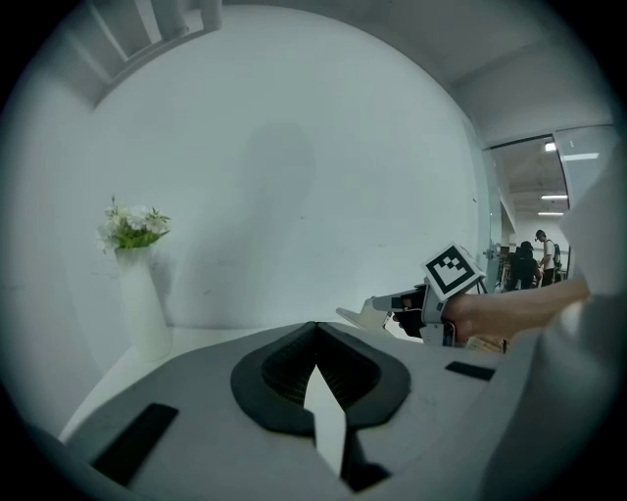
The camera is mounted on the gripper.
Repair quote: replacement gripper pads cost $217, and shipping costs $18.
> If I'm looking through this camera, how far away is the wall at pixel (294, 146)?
I'd say 376 millimeters.
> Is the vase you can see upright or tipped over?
The vase is upright.
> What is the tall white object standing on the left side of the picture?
A vase with flowers
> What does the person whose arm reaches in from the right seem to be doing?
Holding or operating a hand-held gripper
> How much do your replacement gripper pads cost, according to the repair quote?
The replacement gripper pads cost $217.
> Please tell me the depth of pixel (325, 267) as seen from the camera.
438 millimeters.
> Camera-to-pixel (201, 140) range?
About 294 millimeters.
